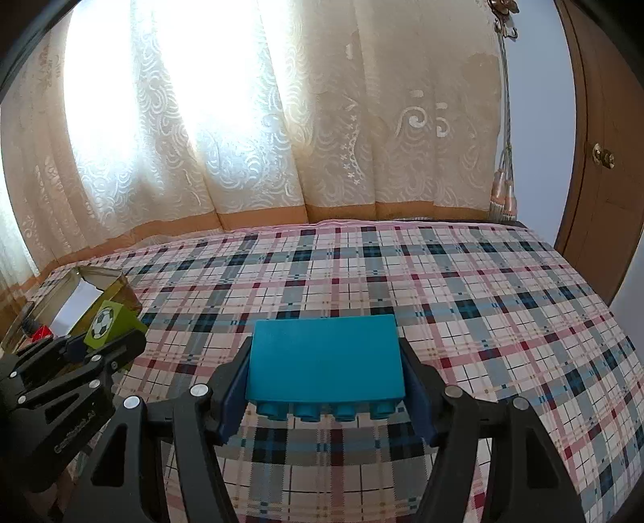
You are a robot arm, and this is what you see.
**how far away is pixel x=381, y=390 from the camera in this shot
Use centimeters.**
8.5 cm.

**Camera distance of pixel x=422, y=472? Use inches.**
4.0 in from the camera.

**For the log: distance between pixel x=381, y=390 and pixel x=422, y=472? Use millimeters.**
Close to 81 mm.

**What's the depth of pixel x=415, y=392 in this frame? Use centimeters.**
The camera is 7.8 cm from pixel x=415, y=392.

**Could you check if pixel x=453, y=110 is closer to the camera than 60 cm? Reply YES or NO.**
YES.

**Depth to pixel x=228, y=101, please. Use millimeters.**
That's 242 mm.

